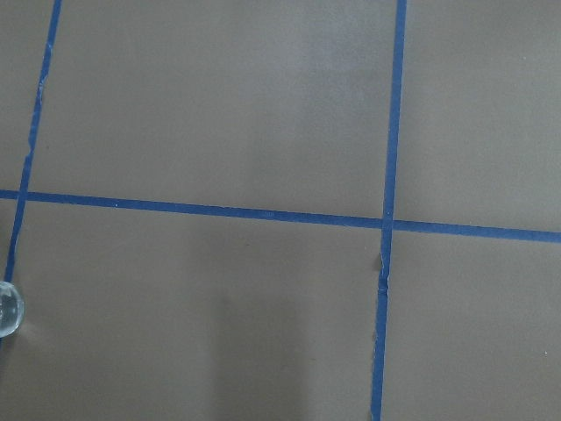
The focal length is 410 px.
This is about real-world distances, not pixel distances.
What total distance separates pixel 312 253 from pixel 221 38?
259 mm

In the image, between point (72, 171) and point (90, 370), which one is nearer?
point (90, 370)

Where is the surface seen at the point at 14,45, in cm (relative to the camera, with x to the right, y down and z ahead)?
(-31.8, -19.6, 48.1)

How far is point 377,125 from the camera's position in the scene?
42.2 centimetres

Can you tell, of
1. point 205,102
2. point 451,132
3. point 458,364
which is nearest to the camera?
point 458,364

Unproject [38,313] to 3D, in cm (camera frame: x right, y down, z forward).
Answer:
(-26.2, 11.3, 43.6)

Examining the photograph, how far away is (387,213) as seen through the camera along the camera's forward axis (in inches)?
16.13

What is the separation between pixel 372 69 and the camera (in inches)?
16.93

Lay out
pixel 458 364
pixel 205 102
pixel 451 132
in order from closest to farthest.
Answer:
pixel 458 364, pixel 451 132, pixel 205 102

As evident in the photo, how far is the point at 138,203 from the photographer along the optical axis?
439 millimetres

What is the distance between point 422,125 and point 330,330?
0.228 metres

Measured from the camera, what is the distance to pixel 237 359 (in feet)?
1.340

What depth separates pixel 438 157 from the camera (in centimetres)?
41.1

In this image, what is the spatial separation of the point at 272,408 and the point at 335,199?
0.217 metres

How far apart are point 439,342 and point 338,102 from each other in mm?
261

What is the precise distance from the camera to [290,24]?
0.446 metres

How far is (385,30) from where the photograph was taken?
17.08 inches

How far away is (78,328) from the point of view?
429 mm

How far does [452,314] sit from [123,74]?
43.4cm

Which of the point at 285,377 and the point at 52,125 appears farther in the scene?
the point at 52,125

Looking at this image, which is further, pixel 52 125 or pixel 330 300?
pixel 52 125

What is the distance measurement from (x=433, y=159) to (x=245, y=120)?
20.0 cm

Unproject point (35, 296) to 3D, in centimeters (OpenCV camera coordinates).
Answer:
(-26.7, 9.5, 43.9)
